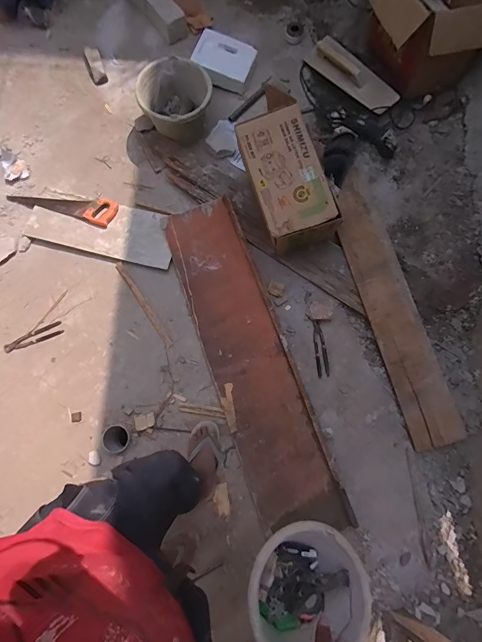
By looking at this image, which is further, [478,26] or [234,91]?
[234,91]

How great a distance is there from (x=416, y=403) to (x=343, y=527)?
1.740 ft

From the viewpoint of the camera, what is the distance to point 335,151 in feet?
4.675

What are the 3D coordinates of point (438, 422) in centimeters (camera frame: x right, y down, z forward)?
(75.7, 38.9, 139.7)

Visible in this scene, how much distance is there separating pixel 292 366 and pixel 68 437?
872 millimetres

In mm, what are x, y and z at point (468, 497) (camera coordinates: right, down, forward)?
(884, 688, 1420)

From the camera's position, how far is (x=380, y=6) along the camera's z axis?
1.386 metres

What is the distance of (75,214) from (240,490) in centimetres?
129.7

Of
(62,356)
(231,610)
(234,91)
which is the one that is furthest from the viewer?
(234,91)

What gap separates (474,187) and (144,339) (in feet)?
4.872

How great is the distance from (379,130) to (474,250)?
634mm

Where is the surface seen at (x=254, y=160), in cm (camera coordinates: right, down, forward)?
(4.8, -55.2, 125.2)

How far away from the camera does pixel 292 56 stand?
69.37 inches

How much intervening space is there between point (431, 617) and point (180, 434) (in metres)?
1.059

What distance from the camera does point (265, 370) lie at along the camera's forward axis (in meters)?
1.374

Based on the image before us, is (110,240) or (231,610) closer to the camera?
(231,610)

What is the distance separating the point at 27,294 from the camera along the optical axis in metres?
1.480

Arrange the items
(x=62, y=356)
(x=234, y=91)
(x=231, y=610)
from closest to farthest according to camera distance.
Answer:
(x=231, y=610), (x=62, y=356), (x=234, y=91)

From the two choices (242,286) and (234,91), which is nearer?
(242,286)

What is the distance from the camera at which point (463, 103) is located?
1563mm

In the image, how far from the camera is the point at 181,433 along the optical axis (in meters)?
1.367

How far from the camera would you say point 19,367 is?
4.628 feet

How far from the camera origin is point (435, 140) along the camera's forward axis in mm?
1567
